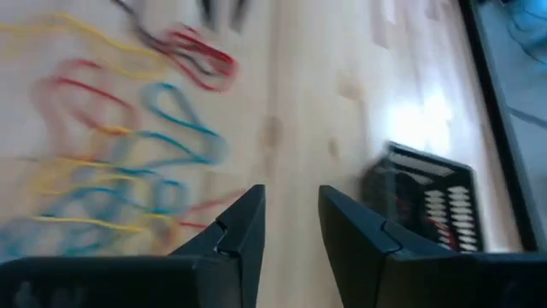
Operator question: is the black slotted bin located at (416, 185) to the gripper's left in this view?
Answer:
no
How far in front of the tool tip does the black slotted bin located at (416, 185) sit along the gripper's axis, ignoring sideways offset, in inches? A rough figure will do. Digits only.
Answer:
7
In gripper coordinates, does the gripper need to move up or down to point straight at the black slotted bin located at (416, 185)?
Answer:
down
